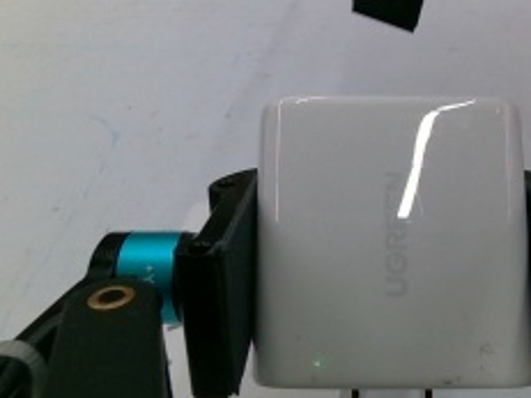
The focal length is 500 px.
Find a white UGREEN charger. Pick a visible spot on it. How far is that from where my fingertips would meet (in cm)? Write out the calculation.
Where the fingertips would meet: pixel (384, 211), depth: about 11.2 cm
White UGREEN charger: pixel (391, 309), depth: about 7.9 cm
Ahead = object depth - fingertip depth = 7.9 - 11.2 = -3.3 cm
Right of the fingertips: about -0.2 cm
Down from the fingertips: about 1.5 cm
Distance = sqrt(ahead^2 + right^2 + down^2) = sqrt((-3.3)^2 + (-0.2)^2 + 1.5^2) = 3.6 cm
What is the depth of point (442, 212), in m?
0.079
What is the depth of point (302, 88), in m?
0.328
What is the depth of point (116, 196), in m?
0.281
